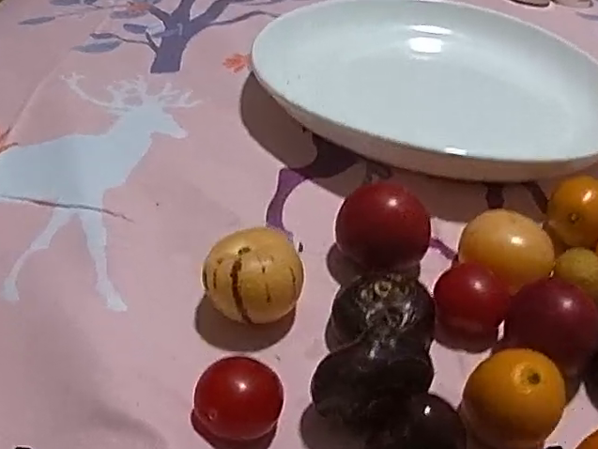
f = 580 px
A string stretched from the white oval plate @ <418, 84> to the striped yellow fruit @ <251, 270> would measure 241 millimeters.
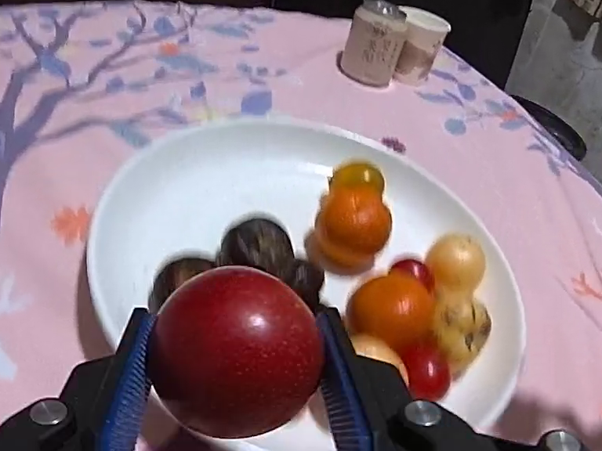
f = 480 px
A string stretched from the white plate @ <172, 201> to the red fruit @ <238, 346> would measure 210 millimeters.
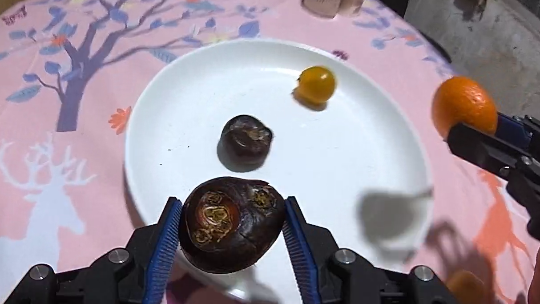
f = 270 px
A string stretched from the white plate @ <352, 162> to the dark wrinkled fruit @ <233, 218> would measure 166 millimeters.
